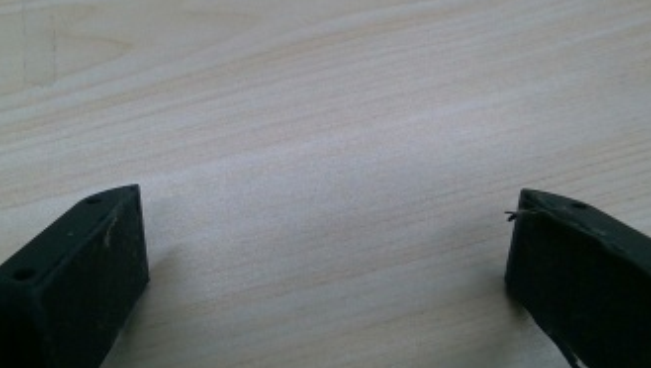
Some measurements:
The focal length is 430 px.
Question: quick q: the spot at (355, 46) farther from cam than the spot at (101, 171)?
Answer: yep

Question: Give me the depth of the spot at (190, 36). Give it in cm. Reply in plain English.
Answer: The z-distance from the camera to the spot at (190, 36) is 13.2 cm.

Question: How much farther off is the spot at (473, 86) than the spot at (444, 276), in cm? Reply in plain English.
Answer: The difference in camera distance, the spot at (473, 86) minus the spot at (444, 276), is 2.4 cm.

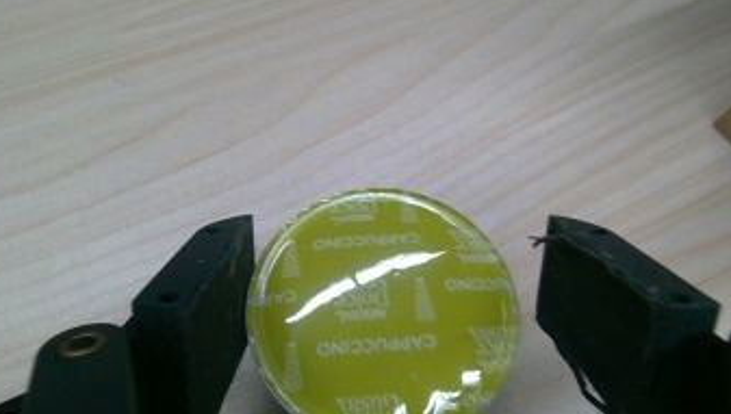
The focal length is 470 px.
Question: quick q: the spot at (204, 14) farther from cam than the spot at (7, 146)?
Answer: yep

Question: Give me the depth of the spot at (328, 298). Give it in cm. Reply in plain English.
Answer: The z-distance from the camera to the spot at (328, 298) is 7.6 cm.

